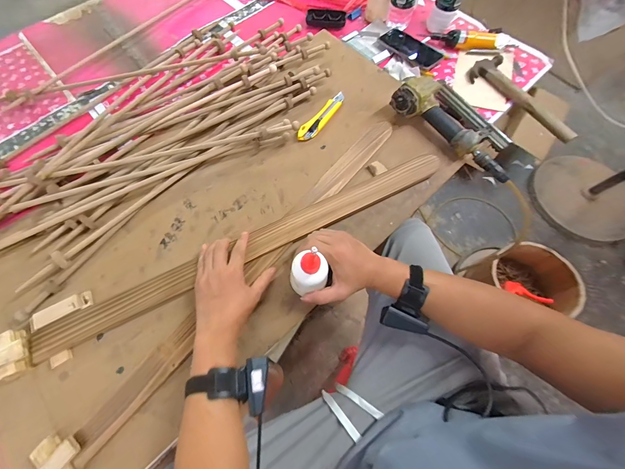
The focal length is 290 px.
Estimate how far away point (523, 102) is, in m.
0.658
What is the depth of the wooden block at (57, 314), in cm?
49.9
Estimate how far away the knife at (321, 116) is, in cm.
67.0
